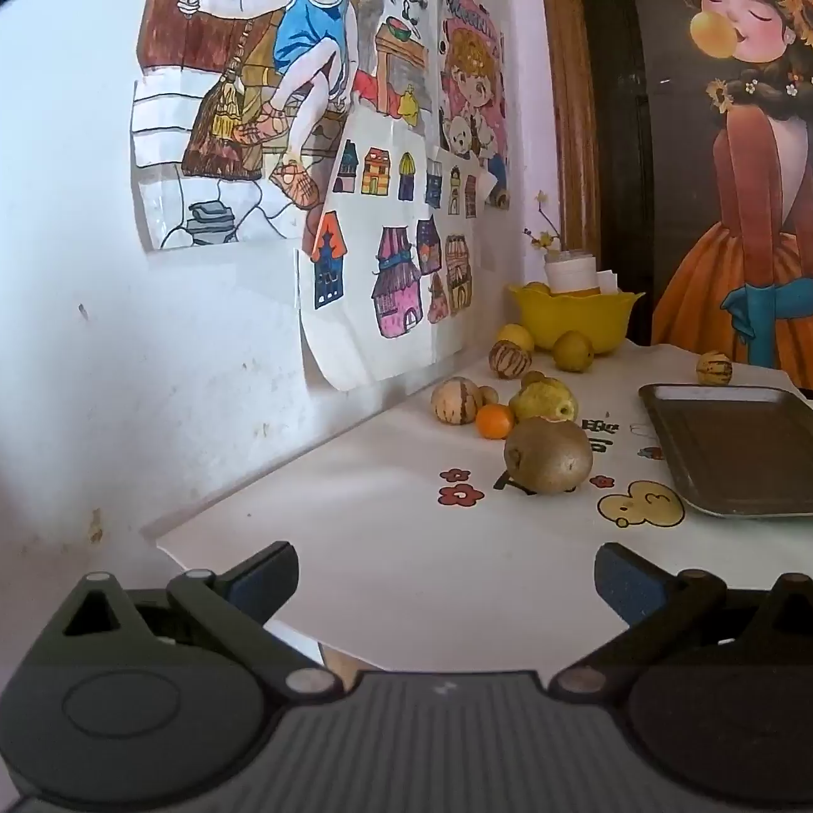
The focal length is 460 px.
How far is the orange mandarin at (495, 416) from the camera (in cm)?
38.9
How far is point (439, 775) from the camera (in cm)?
4.1
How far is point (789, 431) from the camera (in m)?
0.383
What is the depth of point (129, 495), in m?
0.229
